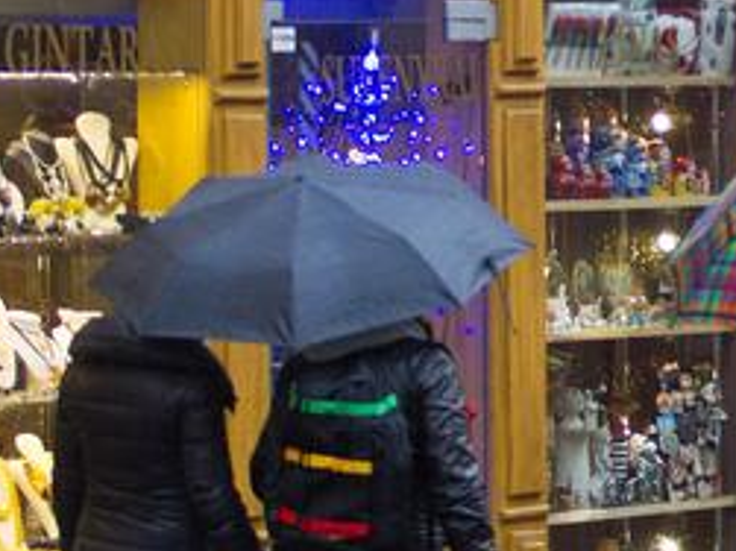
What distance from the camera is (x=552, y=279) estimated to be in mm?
13608

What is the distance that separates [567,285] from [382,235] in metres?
3.80

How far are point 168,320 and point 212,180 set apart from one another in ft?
2.15

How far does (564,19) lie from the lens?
13.6 m

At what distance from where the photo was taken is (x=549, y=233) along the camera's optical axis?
13.6 m

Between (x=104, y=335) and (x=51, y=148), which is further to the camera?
(x=51, y=148)

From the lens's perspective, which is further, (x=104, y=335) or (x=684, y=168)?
(x=684, y=168)

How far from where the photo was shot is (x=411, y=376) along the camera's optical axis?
32.6 ft

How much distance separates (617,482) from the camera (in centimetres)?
1383

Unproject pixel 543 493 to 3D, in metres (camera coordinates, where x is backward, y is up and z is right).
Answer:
(-13.40, -0.74, 0.59)

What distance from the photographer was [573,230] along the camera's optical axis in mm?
13665

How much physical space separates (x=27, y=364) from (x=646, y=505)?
8.50 feet

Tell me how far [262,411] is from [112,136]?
994mm

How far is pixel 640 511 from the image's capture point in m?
13.8

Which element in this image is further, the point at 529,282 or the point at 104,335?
the point at 529,282

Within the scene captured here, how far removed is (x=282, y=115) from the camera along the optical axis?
12.9 metres

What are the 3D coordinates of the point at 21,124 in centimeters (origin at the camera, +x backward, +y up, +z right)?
(-1233, 47, -107)

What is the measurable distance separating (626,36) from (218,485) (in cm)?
410

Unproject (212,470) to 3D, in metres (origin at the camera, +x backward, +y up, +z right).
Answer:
(-10.05, -0.49, -0.39)

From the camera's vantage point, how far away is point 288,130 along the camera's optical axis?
12904 millimetres

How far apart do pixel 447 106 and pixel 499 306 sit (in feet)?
2.26
